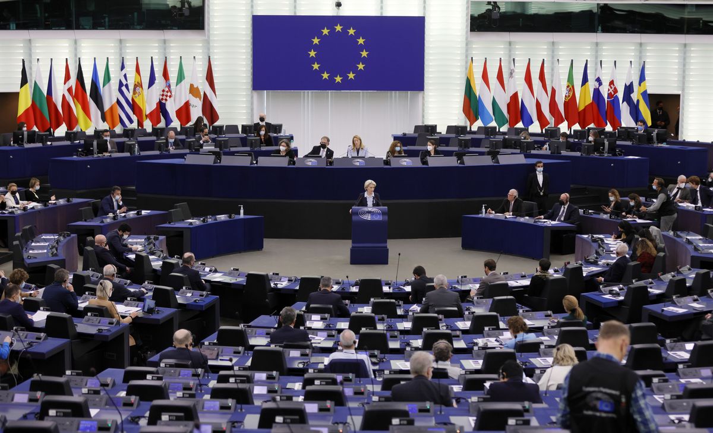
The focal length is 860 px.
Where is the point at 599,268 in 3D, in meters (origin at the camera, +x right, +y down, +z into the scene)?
(4.27, 0.92, 15.15)

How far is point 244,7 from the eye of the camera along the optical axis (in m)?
33.1

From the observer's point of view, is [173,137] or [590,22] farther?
[590,22]

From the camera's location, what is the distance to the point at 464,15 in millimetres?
33594

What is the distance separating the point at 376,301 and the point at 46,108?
1923 cm

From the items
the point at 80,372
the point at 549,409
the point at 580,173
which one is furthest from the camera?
the point at 580,173

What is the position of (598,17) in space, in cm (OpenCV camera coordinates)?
(951, -783, 3397)

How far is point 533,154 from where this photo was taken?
83.0ft

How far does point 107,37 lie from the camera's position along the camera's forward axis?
32562 mm

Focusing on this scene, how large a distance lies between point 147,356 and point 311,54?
70.5 feet

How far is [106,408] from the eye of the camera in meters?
7.80

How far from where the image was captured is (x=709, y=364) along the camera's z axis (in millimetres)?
9391

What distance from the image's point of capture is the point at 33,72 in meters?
33.2

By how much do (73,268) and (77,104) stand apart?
1195 centimetres

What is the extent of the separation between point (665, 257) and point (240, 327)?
8.25 m

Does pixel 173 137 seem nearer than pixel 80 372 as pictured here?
No

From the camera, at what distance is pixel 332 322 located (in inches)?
458

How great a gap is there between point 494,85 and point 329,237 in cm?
1545

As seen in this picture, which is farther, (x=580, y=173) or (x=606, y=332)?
(x=580, y=173)

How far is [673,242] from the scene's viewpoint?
55.1ft

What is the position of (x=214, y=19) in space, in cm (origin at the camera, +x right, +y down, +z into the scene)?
(-545, -756, 3319)

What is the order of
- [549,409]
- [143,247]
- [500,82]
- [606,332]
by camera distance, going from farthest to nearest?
[500,82] → [143,247] → [549,409] → [606,332]

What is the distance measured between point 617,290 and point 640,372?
511cm
